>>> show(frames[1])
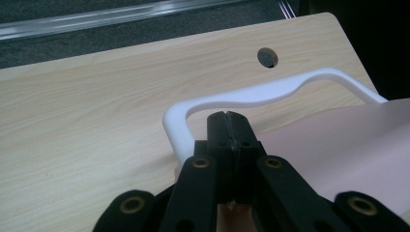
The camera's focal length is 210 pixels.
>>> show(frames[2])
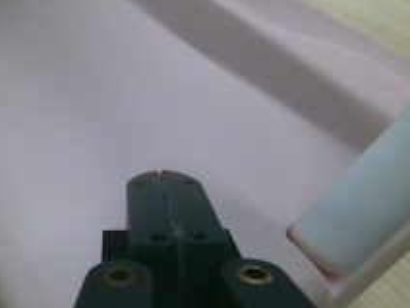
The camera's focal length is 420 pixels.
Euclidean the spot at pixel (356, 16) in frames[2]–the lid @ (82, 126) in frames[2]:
334 mm
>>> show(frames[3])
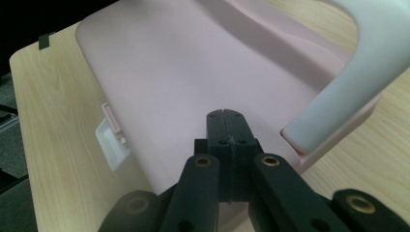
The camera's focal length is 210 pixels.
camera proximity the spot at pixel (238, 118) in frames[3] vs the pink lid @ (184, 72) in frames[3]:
The spot at pixel (238, 118) in frames[3]
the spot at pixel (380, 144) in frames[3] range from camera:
250 mm
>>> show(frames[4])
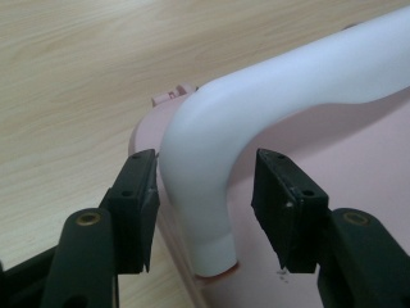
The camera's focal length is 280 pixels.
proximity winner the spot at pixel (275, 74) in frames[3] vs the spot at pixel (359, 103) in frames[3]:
The spot at pixel (359, 103) in frames[3]
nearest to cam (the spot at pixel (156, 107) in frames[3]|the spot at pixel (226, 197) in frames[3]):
The spot at pixel (226, 197) in frames[3]
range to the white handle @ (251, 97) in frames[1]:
188 mm
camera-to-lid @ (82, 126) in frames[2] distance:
135 mm
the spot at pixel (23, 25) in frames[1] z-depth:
958 mm
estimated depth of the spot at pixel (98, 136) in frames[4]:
270 mm
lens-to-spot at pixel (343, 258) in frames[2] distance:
92 mm
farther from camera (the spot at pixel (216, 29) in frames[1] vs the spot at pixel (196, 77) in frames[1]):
The spot at pixel (216, 29) in frames[1]
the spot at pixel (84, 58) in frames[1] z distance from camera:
357 mm
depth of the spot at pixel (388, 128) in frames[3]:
258 mm
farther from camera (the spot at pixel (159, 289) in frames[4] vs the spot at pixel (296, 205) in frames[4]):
The spot at pixel (159, 289) in frames[4]
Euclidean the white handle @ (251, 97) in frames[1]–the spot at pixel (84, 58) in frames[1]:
311 mm
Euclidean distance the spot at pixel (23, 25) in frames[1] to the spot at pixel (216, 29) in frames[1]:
948 mm
